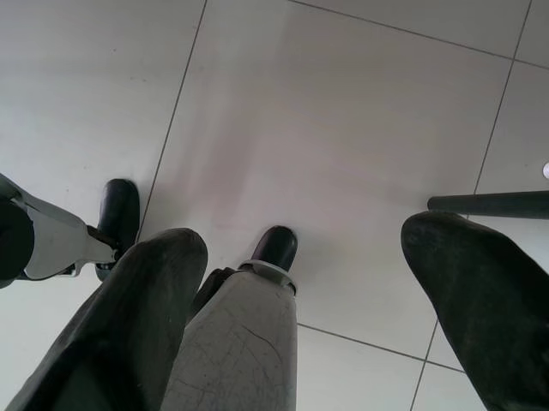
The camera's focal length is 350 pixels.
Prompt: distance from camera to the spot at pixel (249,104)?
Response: 62.6cm

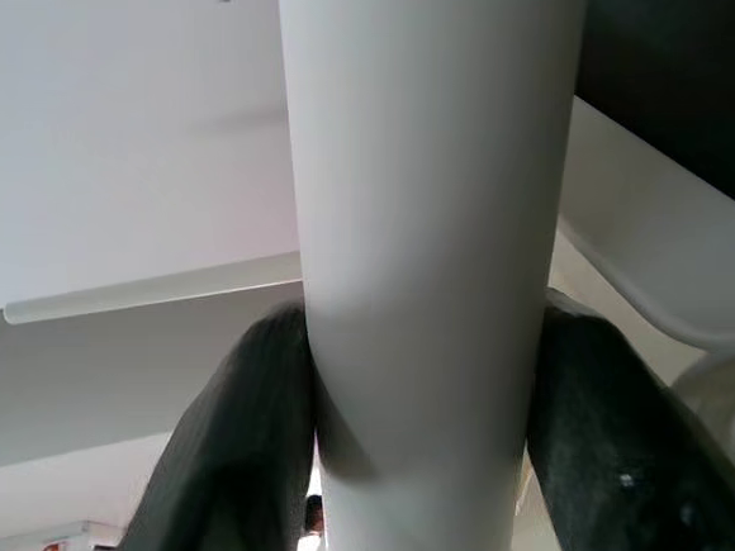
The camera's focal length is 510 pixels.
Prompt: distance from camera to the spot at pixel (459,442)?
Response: 7.5cm

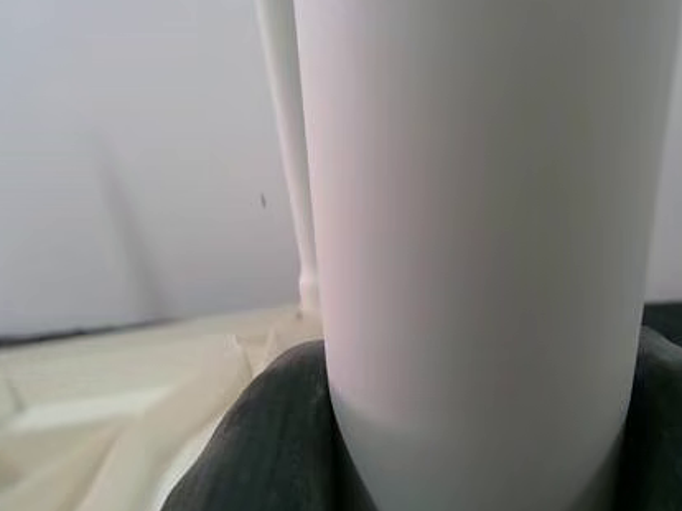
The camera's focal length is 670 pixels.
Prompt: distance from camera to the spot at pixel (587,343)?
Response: 6.2cm

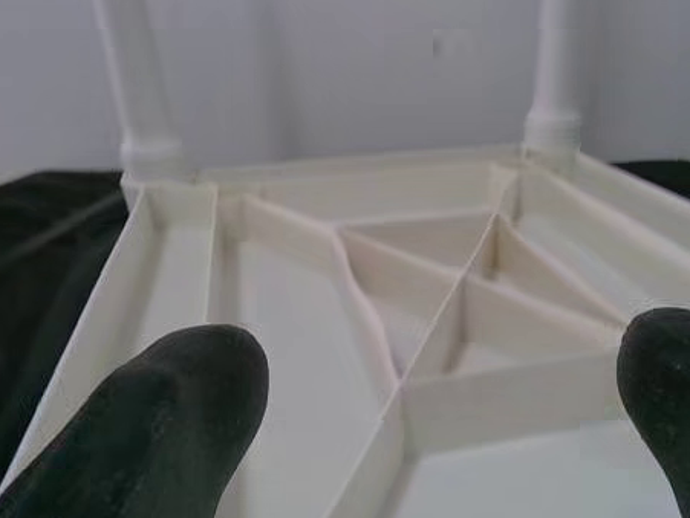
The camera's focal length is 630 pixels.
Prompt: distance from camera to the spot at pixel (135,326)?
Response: 29.9cm

